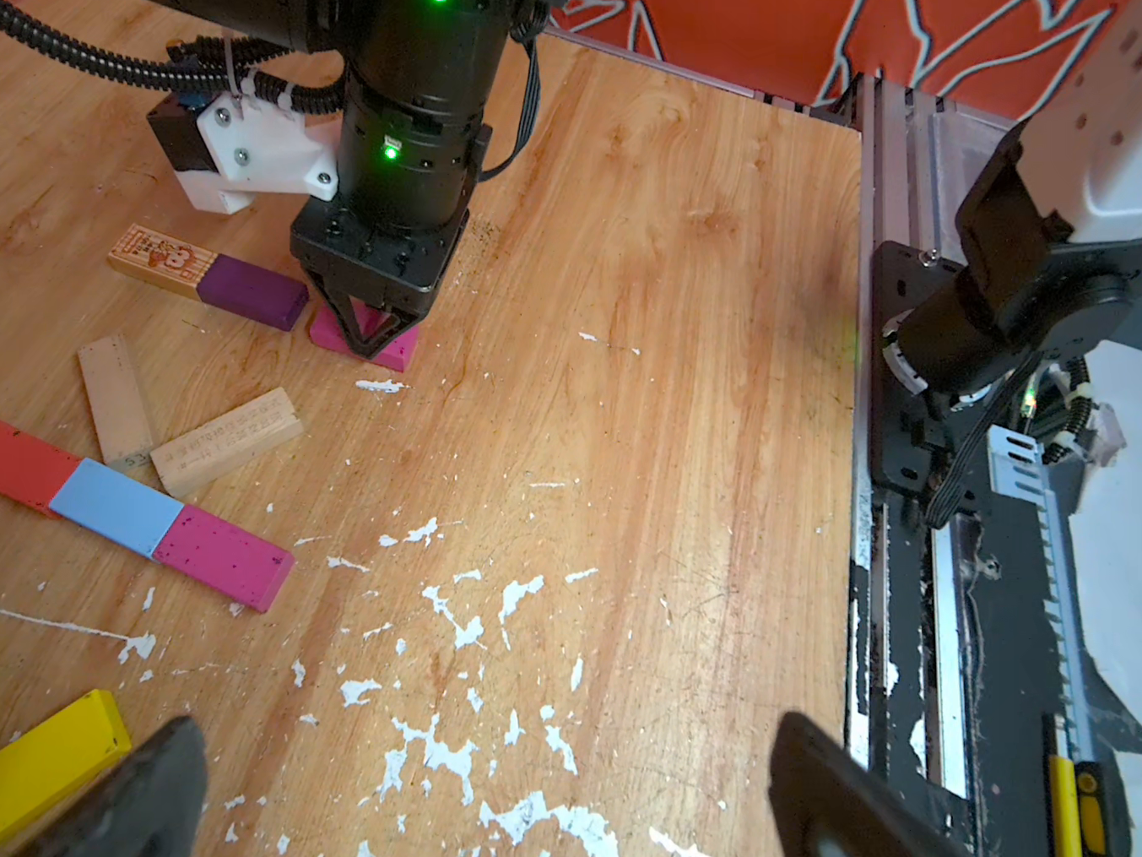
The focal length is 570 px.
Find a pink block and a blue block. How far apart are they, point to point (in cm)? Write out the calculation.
Pink block: at (205, 549), depth ≈ 28.3 cm
Blue block: at (116, 507), depth ≈ 28.8 cm
Difference across the image ≈ 5.1 cm
Depth difference = 28.8 − 28.3 = 0.5 cm
Total distance = √(difference across the image² + depth difference²) = √(5.1² + 0.5²) = 5.1 cm
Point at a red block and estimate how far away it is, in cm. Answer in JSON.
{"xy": [2, 457], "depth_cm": 29.4}
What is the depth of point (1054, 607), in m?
0.329
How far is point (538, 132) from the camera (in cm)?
46.4
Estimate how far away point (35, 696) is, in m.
0.262
